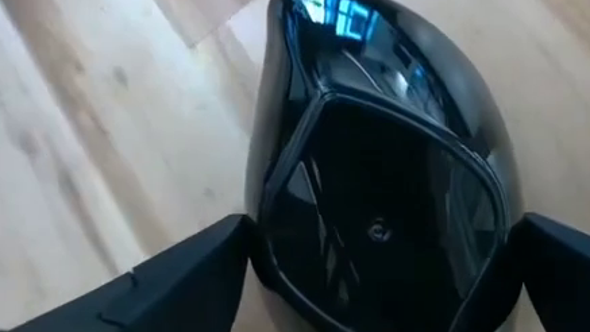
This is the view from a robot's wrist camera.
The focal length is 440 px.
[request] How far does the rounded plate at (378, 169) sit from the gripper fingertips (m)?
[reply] About 0.026 m.
